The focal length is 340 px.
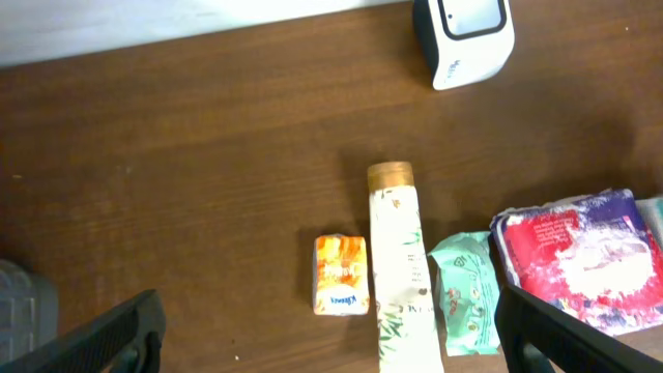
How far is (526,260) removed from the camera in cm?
32.2

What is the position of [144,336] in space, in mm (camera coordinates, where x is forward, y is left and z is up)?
(85, 48, -38)

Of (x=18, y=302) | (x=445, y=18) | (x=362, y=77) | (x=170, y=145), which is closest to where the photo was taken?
(x=18, y=302)

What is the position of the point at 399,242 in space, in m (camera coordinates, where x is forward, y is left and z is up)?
(0.328, -0.065, -0.054)

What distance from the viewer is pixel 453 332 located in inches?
12.05

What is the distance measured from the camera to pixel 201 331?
34.5 cm

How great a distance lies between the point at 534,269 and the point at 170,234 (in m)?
0.375

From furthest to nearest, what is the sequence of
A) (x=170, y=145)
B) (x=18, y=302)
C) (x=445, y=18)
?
(x=170, y=145) > (x=445, y=18) > (x=18, y=302)

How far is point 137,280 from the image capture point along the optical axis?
14.07 inches

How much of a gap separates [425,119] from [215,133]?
0.254 metres

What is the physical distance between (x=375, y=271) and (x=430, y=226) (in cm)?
8.6

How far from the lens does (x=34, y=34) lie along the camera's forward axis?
392 millimetres

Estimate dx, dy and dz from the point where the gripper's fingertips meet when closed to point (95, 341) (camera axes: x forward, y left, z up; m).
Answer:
(-0.027, 0.048, 0.002)

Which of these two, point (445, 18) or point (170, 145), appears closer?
point (445, 18)

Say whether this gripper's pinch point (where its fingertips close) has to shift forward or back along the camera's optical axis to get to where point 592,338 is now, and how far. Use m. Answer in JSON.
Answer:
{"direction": "back", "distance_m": 0.029}

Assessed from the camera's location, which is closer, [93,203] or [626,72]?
[93,203]

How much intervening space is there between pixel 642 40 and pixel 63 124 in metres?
0.749

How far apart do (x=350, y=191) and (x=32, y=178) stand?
1.207 feet

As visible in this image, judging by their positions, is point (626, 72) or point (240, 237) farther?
point (626, 72)

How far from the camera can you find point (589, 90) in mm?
423

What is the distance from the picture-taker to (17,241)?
0.366 m

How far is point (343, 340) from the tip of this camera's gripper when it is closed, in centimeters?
27.8

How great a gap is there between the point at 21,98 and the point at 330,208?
1.333 ft

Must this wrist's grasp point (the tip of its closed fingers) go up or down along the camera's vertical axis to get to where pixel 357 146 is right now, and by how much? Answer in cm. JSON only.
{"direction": "up", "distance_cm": 8.2}

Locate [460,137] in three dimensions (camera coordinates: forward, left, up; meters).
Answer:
(0.405, -0.154, 0.061)

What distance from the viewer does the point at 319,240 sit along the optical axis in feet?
1.141

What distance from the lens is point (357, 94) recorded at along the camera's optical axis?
0.418 meters
